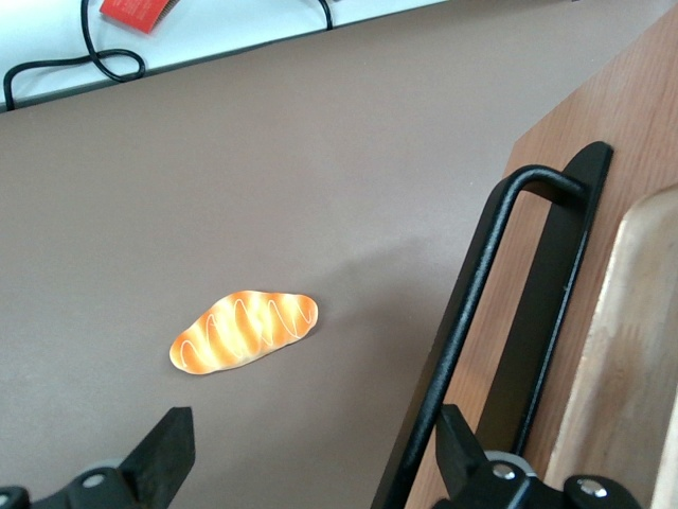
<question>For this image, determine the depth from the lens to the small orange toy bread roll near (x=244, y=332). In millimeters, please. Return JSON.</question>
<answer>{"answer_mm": 354}</answer>
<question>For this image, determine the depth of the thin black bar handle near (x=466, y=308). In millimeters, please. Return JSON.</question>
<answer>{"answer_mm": 143}</answer>
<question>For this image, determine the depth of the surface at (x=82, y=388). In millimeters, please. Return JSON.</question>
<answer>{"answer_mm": 359}</answer>
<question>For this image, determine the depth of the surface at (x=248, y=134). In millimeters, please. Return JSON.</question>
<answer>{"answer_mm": 423}</answer>
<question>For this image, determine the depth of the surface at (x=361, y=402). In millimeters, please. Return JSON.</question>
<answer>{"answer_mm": 386}</answer>
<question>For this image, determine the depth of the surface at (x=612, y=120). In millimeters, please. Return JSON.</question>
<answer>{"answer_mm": 176}</answer>
